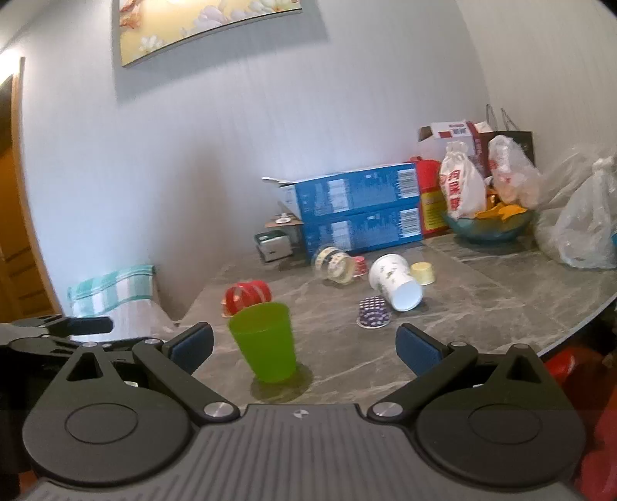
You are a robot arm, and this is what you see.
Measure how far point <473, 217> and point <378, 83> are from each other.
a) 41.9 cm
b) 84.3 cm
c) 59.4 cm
c
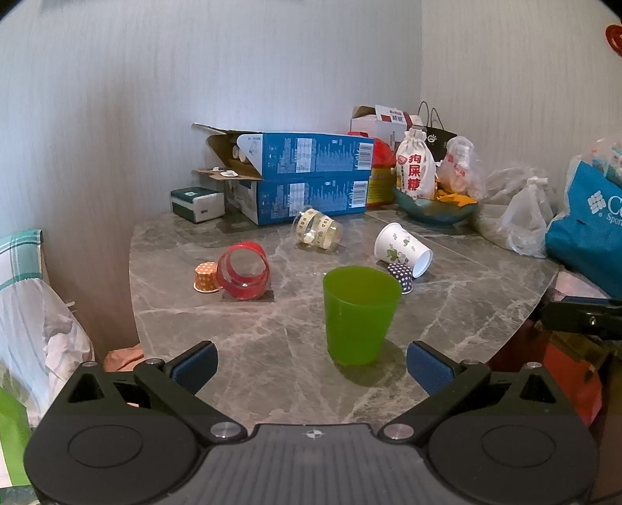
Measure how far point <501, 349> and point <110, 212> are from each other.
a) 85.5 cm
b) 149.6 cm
a
